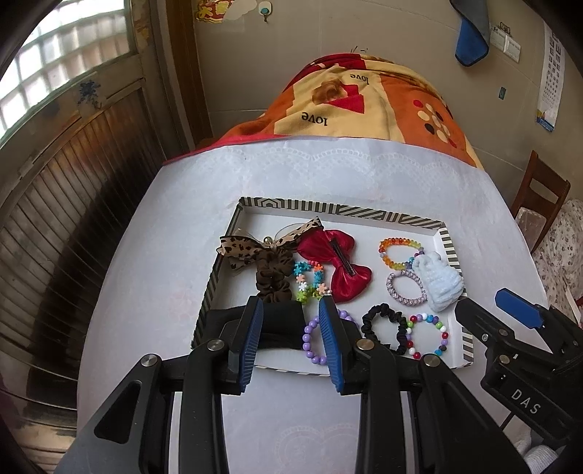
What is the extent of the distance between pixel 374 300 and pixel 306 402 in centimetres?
14.9

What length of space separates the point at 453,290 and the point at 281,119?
407 mm

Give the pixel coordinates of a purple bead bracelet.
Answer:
[307,343]

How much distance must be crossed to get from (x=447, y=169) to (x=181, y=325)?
0.529 metres

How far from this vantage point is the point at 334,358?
7.7cm

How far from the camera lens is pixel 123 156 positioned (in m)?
0.381

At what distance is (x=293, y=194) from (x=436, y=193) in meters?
0.268

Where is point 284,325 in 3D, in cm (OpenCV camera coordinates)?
(-0.8, 8.4, 22.3)

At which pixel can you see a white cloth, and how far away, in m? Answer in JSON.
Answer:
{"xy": [153, 255], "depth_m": 0.300}

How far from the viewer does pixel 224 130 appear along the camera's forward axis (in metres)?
0.702

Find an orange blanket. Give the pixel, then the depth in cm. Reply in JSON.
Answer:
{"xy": [364, 109], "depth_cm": 38.9}

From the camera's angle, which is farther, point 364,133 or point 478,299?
point 364,133

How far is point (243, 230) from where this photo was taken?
0.325 meters

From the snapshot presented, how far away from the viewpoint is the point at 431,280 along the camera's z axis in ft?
0.804

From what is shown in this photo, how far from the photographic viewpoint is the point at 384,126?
14.71 inches

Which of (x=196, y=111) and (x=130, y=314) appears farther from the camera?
(x=196, y=111)

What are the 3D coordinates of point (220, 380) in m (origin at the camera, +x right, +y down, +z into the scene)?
(-0.024, 0.046, 0.064)

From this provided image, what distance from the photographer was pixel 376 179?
0.347 meters

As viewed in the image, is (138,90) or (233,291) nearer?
(233,291)

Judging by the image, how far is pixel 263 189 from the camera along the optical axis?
1.152ft
